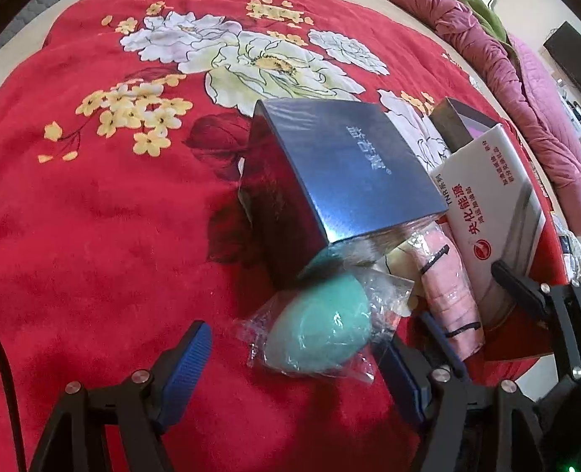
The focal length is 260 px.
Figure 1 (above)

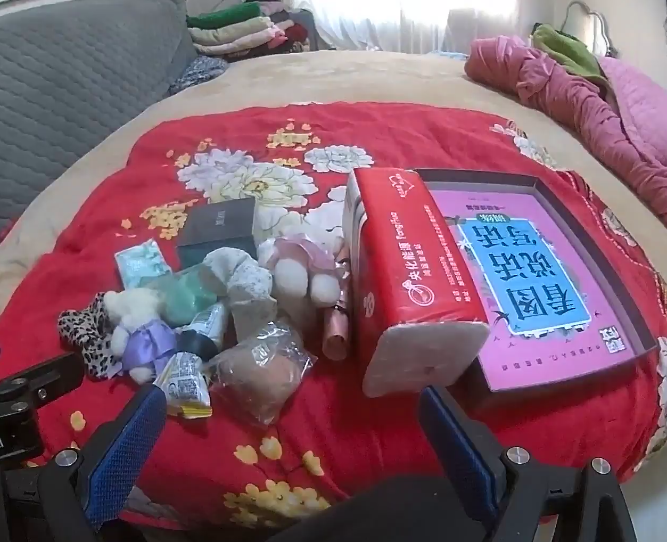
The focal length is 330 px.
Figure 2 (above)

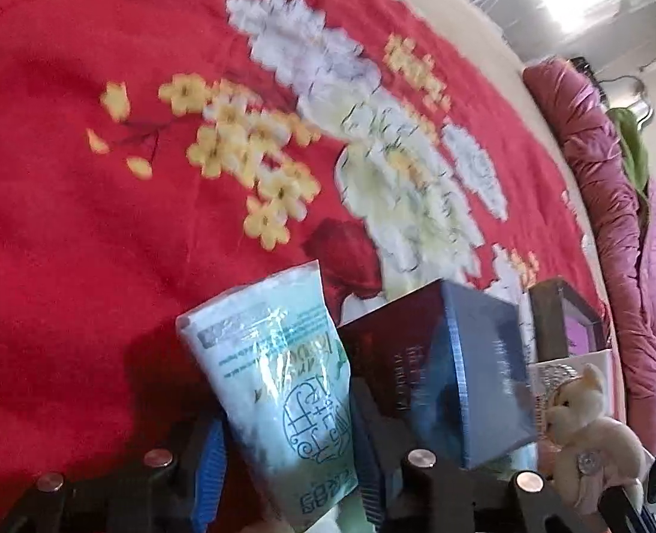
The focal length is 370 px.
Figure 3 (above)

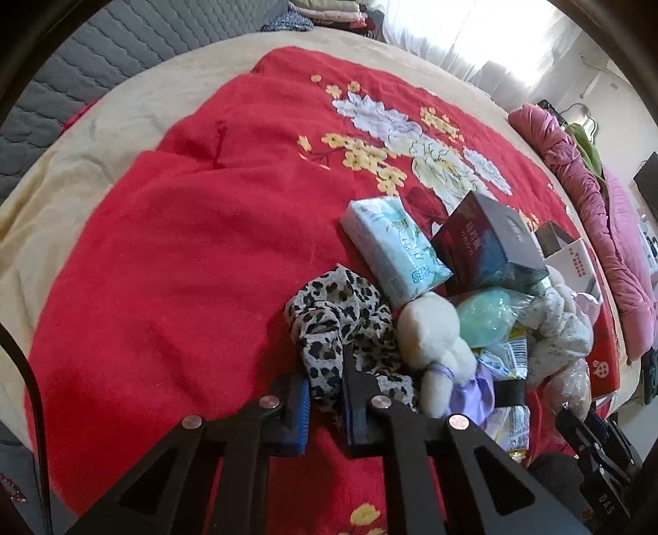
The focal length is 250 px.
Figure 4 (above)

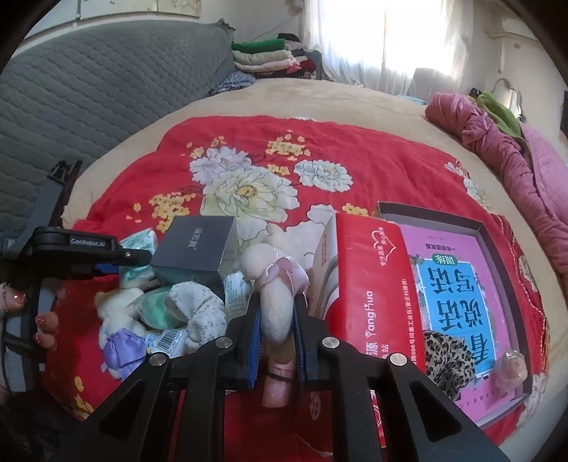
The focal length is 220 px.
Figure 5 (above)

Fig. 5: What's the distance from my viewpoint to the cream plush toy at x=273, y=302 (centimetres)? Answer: 11.0cm.
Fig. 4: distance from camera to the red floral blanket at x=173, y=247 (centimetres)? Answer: 13.5cm.
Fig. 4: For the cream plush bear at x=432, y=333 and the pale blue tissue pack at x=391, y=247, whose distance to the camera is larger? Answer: The pale blue tissue pack.
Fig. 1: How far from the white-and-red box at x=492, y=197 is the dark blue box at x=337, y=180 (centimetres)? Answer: 14.1cm.
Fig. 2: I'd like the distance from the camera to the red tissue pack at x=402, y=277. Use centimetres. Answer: 19.9cm.
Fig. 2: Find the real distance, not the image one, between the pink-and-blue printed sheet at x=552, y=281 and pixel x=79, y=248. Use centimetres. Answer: 61.3cm.
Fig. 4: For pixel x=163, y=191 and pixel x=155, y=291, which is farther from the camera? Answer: Pixel x=163, y=191.
